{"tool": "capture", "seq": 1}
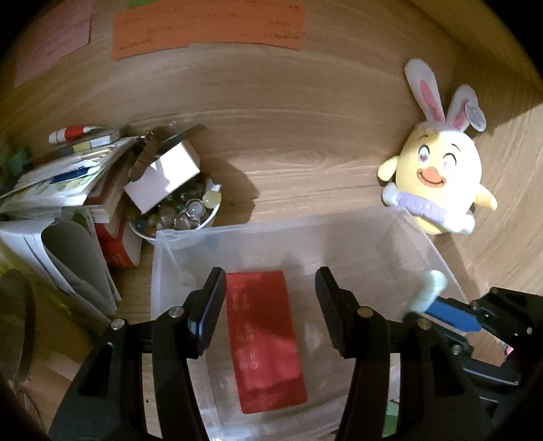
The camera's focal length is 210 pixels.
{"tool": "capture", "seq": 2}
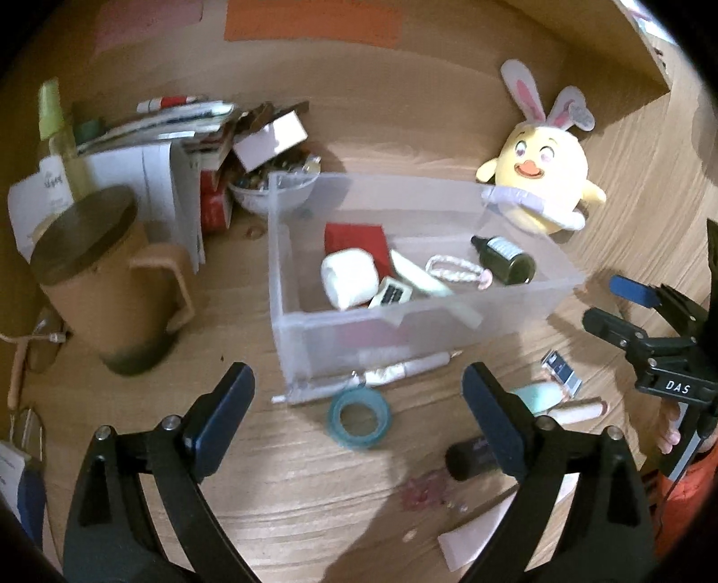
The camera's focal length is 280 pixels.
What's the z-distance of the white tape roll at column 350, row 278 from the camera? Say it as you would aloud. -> seventeen centimetres
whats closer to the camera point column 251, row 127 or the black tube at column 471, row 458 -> the black tube at column 471, row 458
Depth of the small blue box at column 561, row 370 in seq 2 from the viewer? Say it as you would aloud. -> twenty centimetres
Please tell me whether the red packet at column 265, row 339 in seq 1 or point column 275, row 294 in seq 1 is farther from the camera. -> point column 275, row 294 in seq 1
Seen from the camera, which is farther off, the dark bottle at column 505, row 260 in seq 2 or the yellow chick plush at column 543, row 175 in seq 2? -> the yellow chick plush
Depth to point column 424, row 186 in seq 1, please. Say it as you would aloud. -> twenty-four centimetres
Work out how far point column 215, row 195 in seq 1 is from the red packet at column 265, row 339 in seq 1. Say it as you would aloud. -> fifteen centimetres
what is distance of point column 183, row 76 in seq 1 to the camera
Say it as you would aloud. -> seventeen centimetres
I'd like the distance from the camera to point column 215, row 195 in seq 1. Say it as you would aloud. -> twenty-one centimetres
